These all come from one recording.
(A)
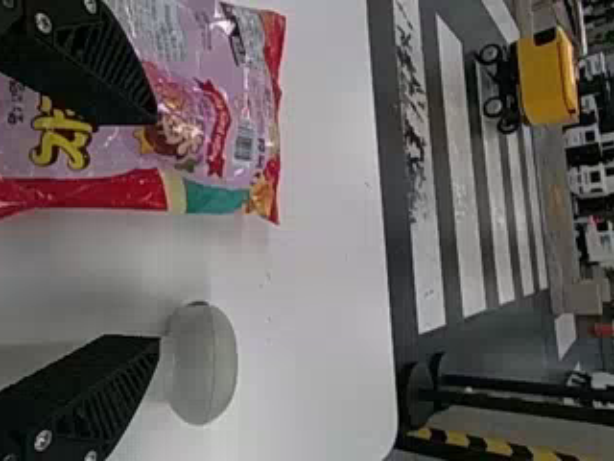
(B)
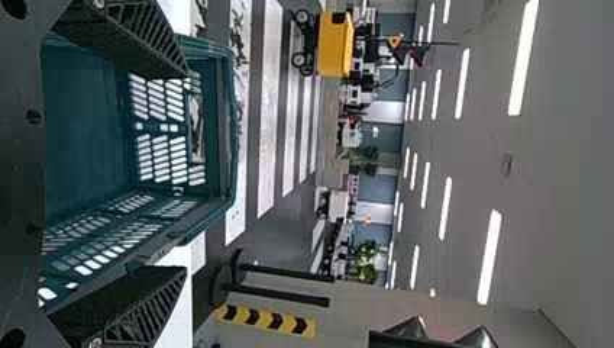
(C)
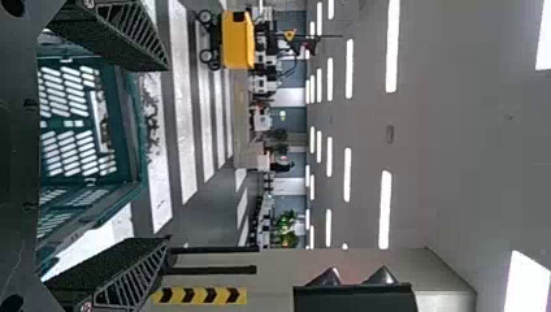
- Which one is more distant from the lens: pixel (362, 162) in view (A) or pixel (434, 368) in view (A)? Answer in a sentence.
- Looking at pixel (362, 162) in view (A) and pixel (434, 368) in view (A), the one further back is pixel (434, 368) in view (A).
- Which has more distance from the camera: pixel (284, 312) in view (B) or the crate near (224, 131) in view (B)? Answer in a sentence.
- Of the crate near (224, 131) in view (B) and pixel (284, 312) in view (B), the more distant from the viewpoint is pixel (284, 312) in view (B).
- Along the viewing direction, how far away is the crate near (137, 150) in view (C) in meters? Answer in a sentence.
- Seen from the camera, the crate near (137, 150) in view (C) lies at a depth of 0.40 m.
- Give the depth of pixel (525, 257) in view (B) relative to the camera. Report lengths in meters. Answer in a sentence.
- The camera sees pixel (525, 257) in view (B) at a depth of 3.05 m.
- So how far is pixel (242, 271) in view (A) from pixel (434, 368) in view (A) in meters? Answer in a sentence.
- Measured point to point, pixel (242, 271) in view (A) and pixel (434, 368) in view (A) are 2.32 m apart.
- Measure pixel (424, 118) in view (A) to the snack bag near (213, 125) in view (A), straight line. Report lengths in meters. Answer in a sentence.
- The vector from pixel (424, 118) in view (A) to the snack bag near (213, 125) in view (A) has a length of 2.64 m.
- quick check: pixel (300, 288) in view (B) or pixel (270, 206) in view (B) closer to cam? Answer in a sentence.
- Between pixel (300, 288) in view (B) and pixel (270, 206) in view (B), the one that comes first in depth is pixel (300, 288) in view (B).
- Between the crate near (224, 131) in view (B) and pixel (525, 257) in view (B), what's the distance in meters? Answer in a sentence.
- The 3D distance between the crate near (224, 131) in view (B) and pixel (525, 257) in view (B) comes to 3.59 m.
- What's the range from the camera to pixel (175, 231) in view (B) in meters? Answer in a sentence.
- As far as I can tell, pixel (175, 231) in view (B) is 0.32 m from the camera.
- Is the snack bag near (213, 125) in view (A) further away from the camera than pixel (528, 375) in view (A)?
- Nope
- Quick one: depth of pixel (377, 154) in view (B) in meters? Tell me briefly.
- The depth of pixel (377, 154) in view (B) is 13.45 m.
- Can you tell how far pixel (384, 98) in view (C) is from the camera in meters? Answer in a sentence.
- The camera sees pixel (384, 98) in view (C) at a depth of 4.26 m.
